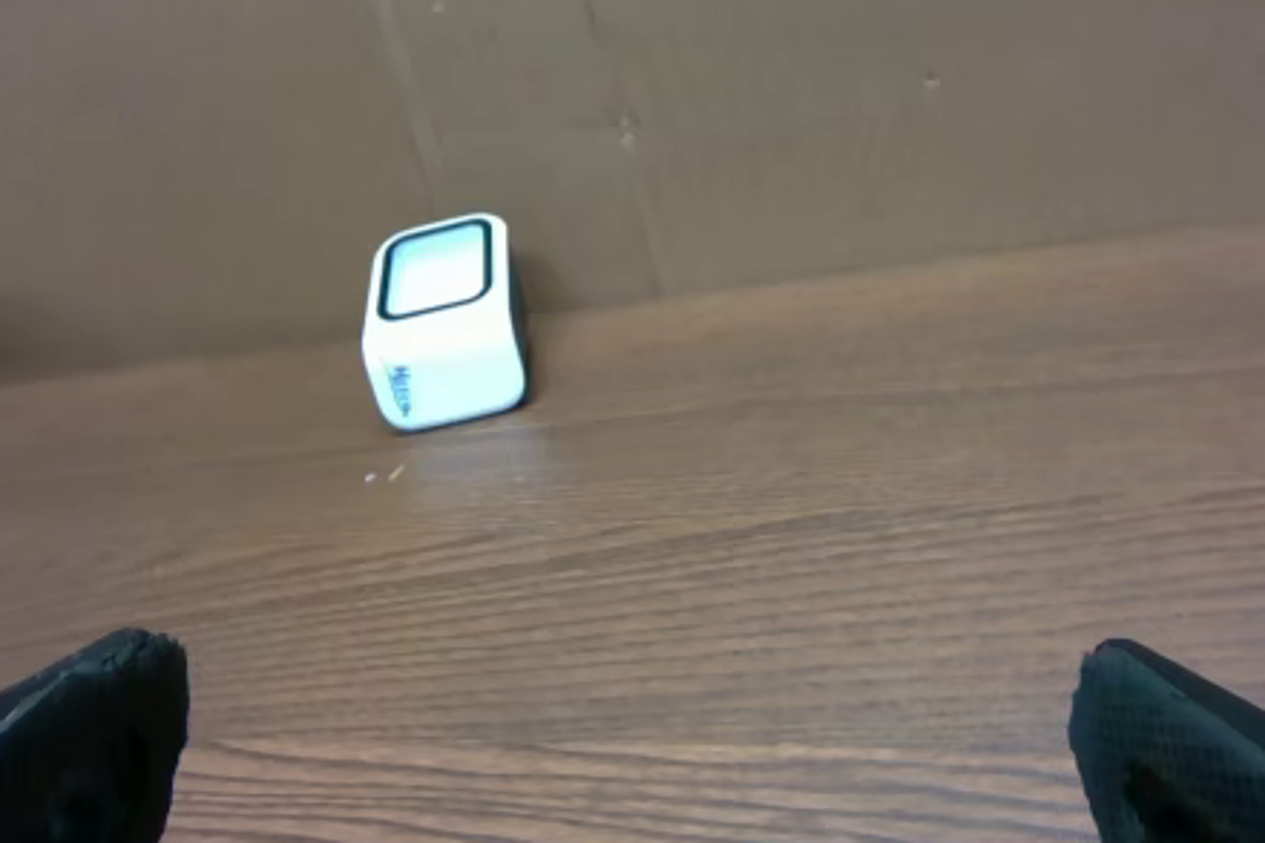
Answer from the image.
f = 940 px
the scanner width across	9.1 centimetres
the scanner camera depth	53.6 centimetres
